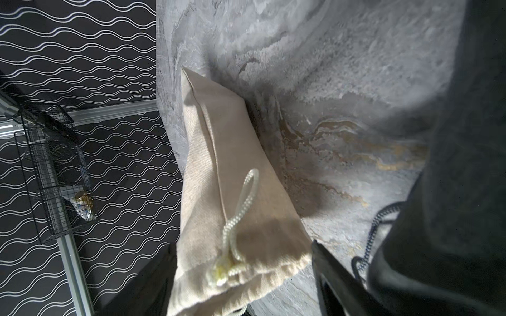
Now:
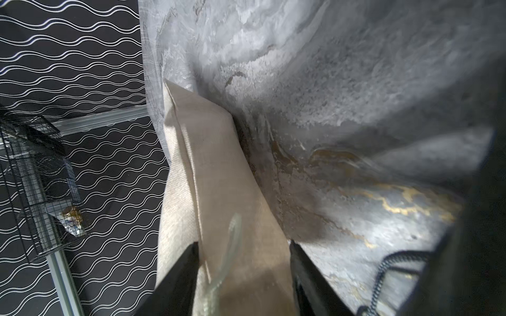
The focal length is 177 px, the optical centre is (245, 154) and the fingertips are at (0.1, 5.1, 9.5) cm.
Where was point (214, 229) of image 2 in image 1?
[231, 184]
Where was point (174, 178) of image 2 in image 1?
[196, 147]
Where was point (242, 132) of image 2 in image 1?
[253, 115]
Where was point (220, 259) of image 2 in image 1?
[236, 205]
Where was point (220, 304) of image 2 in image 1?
[237, 237]
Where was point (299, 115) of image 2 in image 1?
[307, 92]
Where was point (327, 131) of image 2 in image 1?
[331, 104]
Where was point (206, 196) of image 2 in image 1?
[224, 160]
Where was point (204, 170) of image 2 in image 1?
[221, 139]
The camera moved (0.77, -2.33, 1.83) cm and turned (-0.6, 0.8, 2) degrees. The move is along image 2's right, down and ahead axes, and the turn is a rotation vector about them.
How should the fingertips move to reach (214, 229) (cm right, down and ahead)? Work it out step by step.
Match in image 1: (231, 184)
Lens distortion: small
Corrected for the turn = (231, 184) rotated by (0.6, -0.8, -2) degrees = (230, 183)
Shift in y = 183 - 229 = -46 px
Pixels from centre = 183 - 154 = 29 px
Depth = (focal length * move down - pixels from centre * move ahead) / shift = (177 * (-2.33) - 29 * 1.83) / (-46) = (-412.41 - 53.07) / (-46) = -465.48 / (-46) = 10.1 cm
Right of the camera: about -1.7 cm
Down from the camera: about 4.0 cm
Offset = (right, down, depth) - fingertips = (-1.7, 4.0, 10.1) - (0.1, 5.1, 9.5) = (-1.8, -1.1, 0.6) cm
Would closing now pinch that exact spot? maybe
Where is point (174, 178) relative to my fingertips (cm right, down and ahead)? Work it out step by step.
Match in image 1: (196, 147)
Lens distortion: small
Corrected for the turn = (196, 147) rotated by (0.6, -0.8, -2) degrees = (193, 147)
Shift in y = 147 - 178 = -31 px
Pixels from centre = 147 - 154 = -7 px
Depth = (focal length * move down - pixels from centre * move ahead) / shift = (177 * (-2.33) - (-7) * 1.83) / (-31) = (-412.41 - (-12.81)) / (-31) = -399.6 / (-31) = 12.9 cm
Right of the camera: about -5.1 cm
Down from the camera: about 1.6 cm
Offset = (right, down, depth) - fingertips = (-5.1, 1.6, 12.9) - (0.1, 5.1, 9.5) = (-5.2, -3.5, 3.4) cm
Would closing now pinch that exact spot? no
